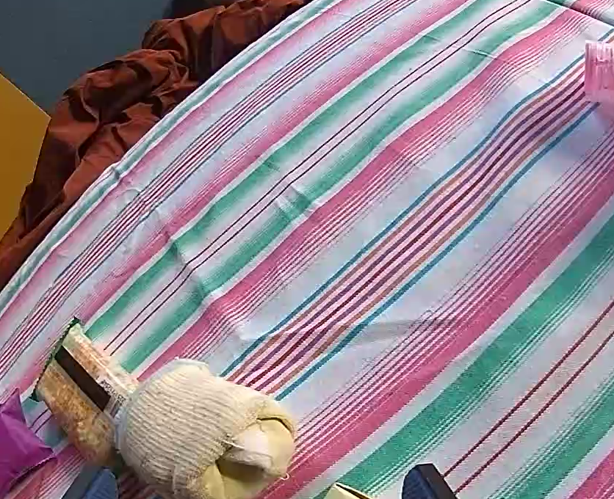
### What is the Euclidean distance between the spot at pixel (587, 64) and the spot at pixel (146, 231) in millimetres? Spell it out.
Two hundred ninety-three millimetres

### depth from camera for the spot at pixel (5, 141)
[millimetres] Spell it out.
Seven hundred sixteen millimetres

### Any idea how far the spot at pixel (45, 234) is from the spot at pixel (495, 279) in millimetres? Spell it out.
Three hundred ninety millimetres

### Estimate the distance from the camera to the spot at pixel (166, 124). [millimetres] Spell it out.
Three hundred seventy-two millimetres

